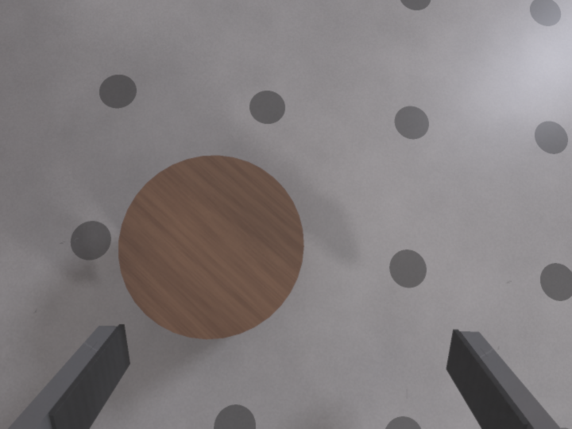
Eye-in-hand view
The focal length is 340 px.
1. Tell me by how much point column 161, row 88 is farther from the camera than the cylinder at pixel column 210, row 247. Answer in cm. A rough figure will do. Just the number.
4
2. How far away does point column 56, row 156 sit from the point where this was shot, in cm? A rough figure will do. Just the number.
12
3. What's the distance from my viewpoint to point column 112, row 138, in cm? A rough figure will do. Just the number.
13
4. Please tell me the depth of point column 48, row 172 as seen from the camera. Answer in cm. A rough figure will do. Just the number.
12
